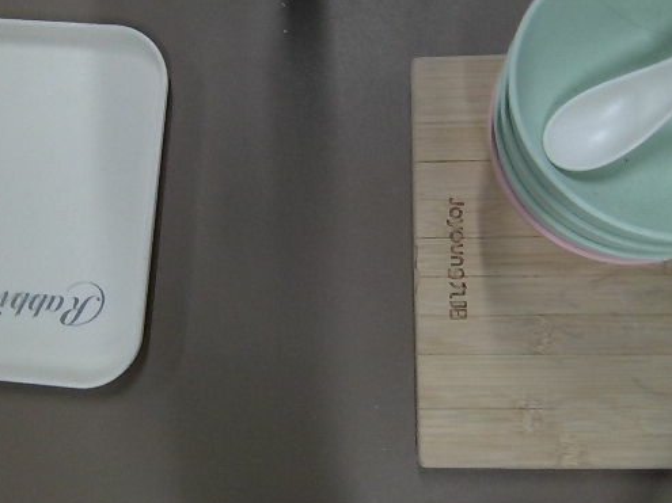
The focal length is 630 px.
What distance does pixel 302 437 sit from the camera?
0.366m

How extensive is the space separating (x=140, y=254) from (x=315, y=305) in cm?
11.2

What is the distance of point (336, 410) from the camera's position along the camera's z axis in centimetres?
36.7

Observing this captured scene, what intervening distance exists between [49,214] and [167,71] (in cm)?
11.6

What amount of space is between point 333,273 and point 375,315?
1.40 inches

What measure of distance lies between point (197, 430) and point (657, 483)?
26.8 cm

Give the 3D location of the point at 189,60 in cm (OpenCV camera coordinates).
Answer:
(-9.2, -11.9, 39.8)

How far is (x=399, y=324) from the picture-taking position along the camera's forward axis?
370mm

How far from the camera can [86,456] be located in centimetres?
37.4

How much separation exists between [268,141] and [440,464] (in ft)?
0.712

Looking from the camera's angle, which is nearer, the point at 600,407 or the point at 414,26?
the point at 600,407

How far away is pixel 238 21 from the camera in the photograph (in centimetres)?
39.9

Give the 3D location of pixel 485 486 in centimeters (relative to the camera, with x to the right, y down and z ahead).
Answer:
(8.6, 13.6, 35.7)

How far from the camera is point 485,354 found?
0.356 metres

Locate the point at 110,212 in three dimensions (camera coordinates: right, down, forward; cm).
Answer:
(-13.9, -2.4, 39.0)

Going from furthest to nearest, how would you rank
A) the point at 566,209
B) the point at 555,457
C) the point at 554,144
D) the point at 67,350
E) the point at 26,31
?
1. the point at 26,31
2. the point at 67,350
3. the point at 555,457
4. the point at 554,144
5. the point at 566,209

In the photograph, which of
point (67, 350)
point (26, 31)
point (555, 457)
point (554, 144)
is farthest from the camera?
point (26, 31)

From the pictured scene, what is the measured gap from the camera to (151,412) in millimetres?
374

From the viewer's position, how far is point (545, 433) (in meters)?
0.349

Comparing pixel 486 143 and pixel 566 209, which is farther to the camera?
pixel 486 143

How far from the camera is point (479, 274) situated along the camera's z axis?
0.360m

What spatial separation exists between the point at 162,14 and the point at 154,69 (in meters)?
0.037

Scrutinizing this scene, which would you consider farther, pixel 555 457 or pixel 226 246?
pixel 226 246
